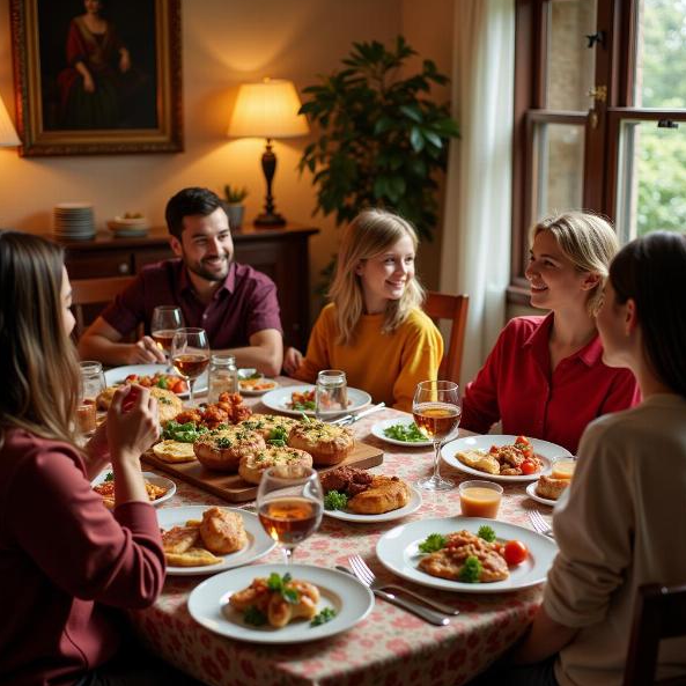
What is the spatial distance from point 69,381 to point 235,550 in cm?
43

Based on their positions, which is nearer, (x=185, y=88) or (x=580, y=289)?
(x=580, y=289)

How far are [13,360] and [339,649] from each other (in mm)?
650

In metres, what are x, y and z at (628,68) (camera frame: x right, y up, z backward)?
(1.17, 1.12, -4.31)

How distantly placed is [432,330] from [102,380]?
1034 millimetres

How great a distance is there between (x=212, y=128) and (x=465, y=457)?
3.28 metres

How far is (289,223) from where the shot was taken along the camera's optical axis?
17.5 feet

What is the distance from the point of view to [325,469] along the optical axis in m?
2.26

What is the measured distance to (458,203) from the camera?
4897 millimetres

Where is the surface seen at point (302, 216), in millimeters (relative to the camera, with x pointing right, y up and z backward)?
(-213, 662, -5538)

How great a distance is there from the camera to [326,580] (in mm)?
1726

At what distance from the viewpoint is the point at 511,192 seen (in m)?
4.87

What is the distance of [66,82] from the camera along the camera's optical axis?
4.73 meters

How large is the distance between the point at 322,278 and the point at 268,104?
3.39ft

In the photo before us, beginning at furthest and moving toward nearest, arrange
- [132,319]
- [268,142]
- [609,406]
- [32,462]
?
[268,142], [132,319], [609,406], [32,462]

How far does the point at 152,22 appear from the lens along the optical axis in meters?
4.88

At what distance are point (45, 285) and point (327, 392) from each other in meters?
1.01

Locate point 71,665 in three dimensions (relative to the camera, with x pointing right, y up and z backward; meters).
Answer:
(-0.44, -0.52, -1.71)

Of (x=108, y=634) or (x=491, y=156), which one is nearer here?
(x=108, y=634)

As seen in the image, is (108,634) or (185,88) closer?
(108,634)

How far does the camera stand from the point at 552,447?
2.40m

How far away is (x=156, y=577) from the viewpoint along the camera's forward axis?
64.7 inches

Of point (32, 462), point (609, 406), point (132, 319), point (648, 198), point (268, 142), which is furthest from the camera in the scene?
point (268, 142)
